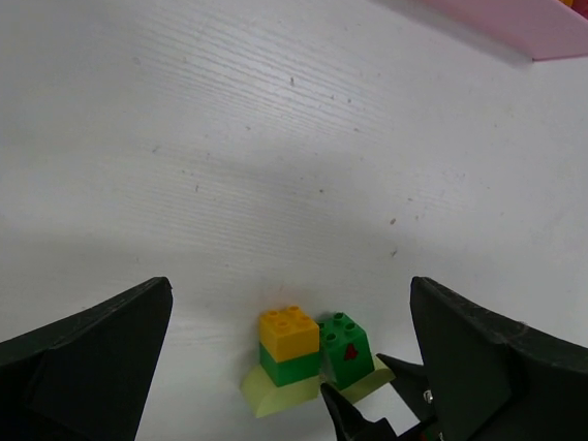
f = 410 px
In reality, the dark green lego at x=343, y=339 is 1.3 inches wide.
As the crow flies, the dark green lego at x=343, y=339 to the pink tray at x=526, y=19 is 9.8 inches.
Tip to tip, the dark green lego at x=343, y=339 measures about 2.0 inches.
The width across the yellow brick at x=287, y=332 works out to 1.6 inches.
